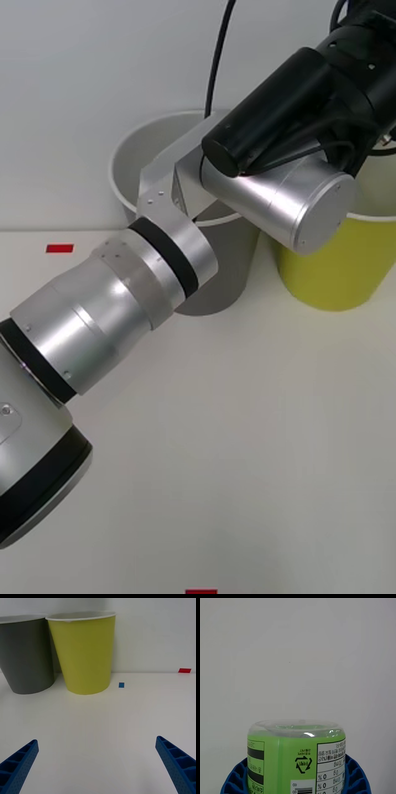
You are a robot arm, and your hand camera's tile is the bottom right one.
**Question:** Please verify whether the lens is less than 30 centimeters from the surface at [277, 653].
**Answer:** Yes

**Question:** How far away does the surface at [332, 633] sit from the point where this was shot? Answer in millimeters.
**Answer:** Close to 288 millimeters.

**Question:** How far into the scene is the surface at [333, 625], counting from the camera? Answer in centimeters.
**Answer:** Depth: 29.2 centimeters.

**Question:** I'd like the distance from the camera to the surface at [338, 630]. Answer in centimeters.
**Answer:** 29.2 centimeters from the camera.

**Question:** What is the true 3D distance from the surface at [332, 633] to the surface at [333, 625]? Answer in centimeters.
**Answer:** It comes to 1.6 centimeters.

